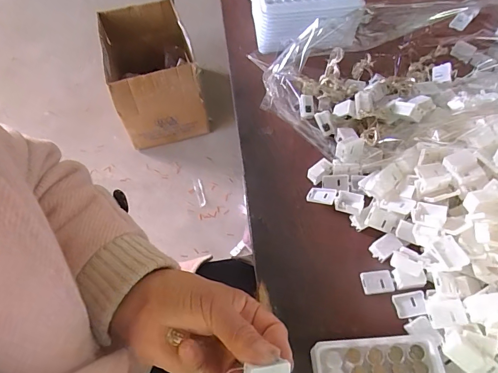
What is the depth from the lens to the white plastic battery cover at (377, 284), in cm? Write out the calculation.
Edge pixels: (361, 284), (394, 280)
True span across the view: about 3.0 cm
Apparent span = sqrt((394 - 361)^2 + (284 - 280)^2) = 33 px
Focal length: about 370 px
Distance from the camera = focal length * true span / apparent span = 370 * 3.0 / 33 = 33.6 cm
